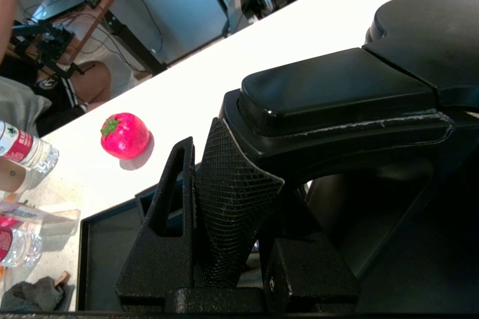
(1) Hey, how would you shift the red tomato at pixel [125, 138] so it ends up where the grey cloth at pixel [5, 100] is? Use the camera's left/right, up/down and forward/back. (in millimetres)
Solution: left by 485 millimeters; up by 159 millimeters; forward by 436 millimeters
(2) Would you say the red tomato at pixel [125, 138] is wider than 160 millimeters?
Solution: no
